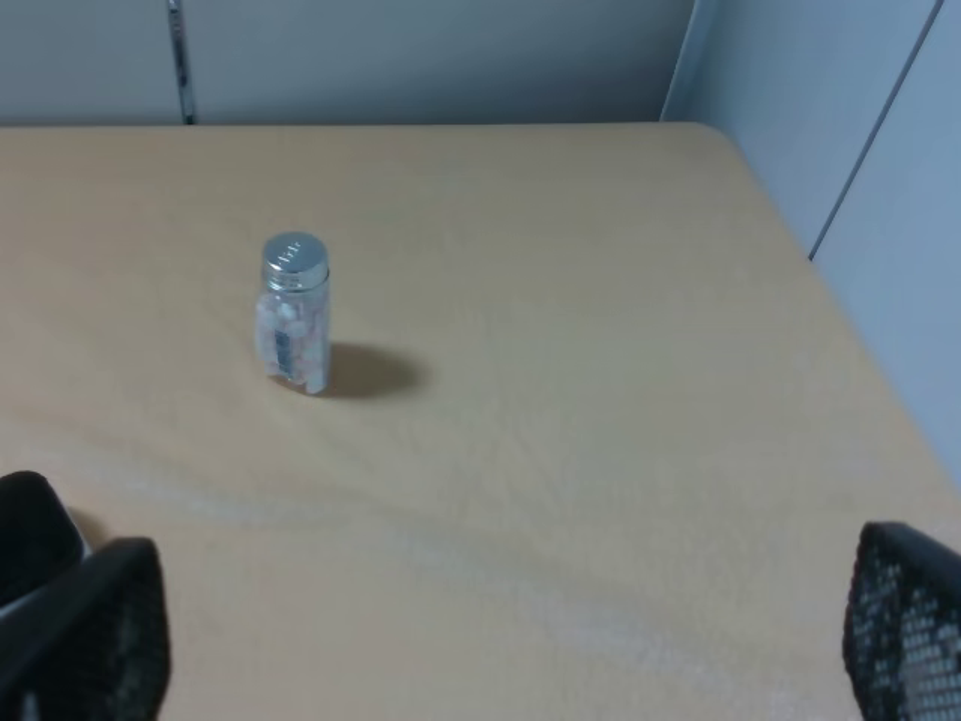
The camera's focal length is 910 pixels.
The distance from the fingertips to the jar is 13.2 in.
